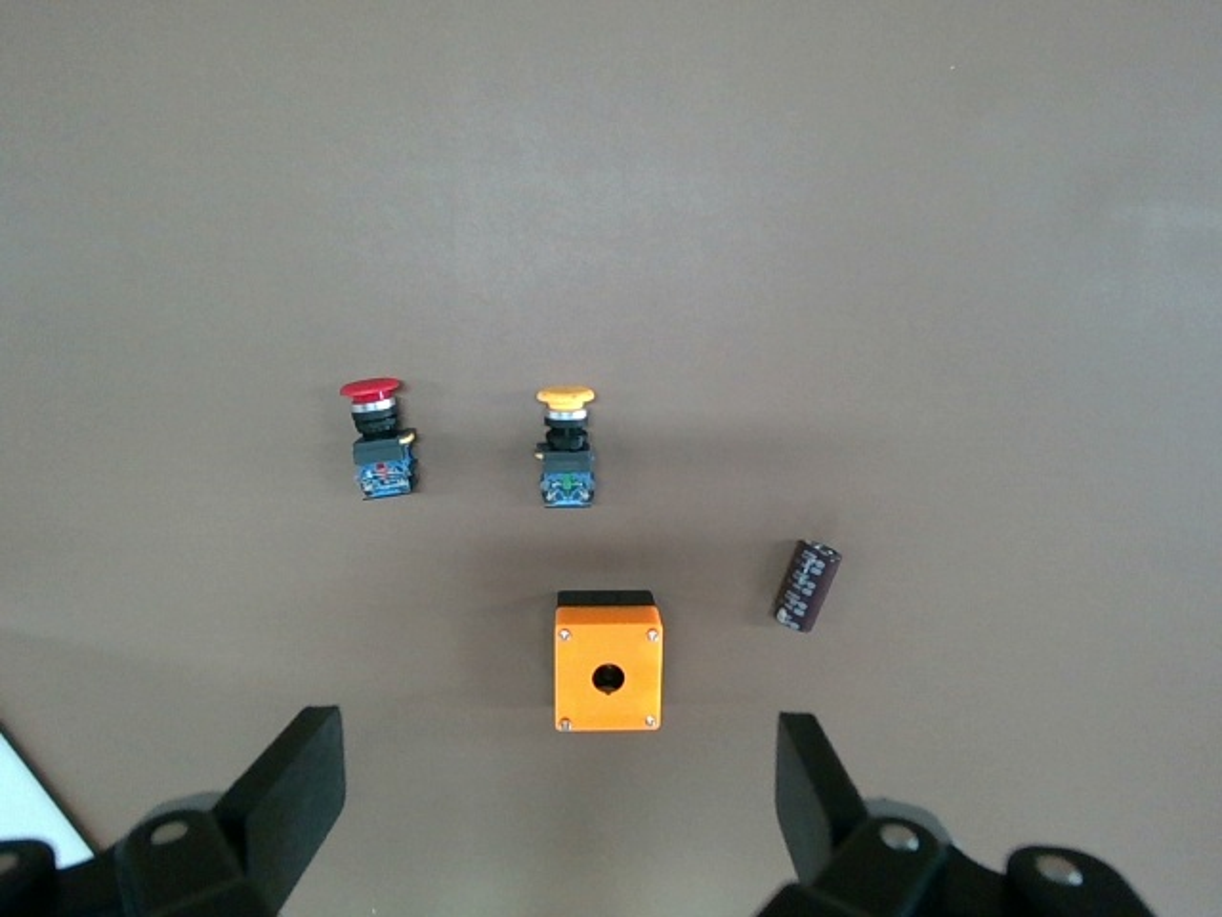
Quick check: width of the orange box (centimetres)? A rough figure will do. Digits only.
7
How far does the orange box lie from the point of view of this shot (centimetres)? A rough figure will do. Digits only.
49
